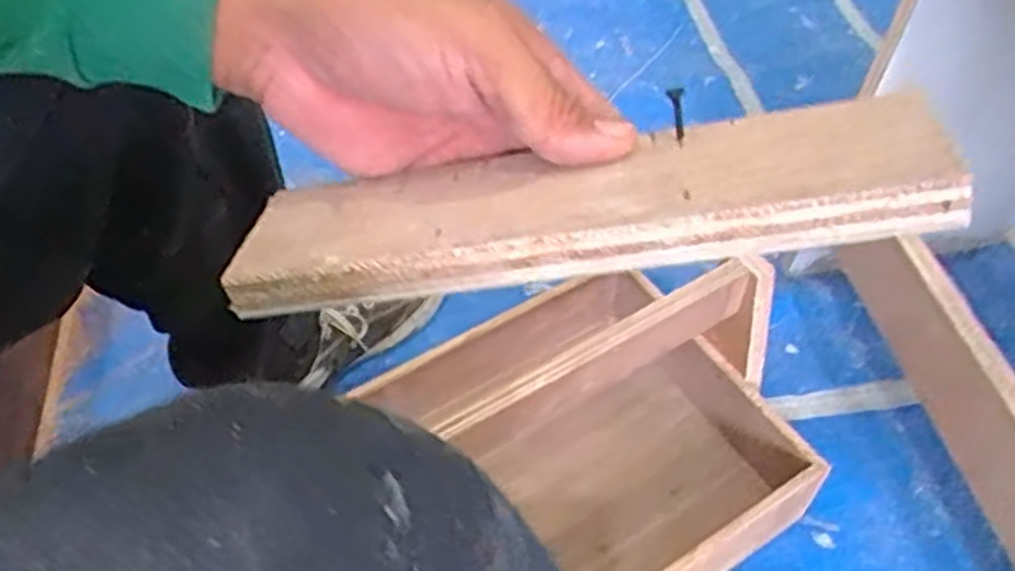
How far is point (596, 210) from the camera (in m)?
0.296
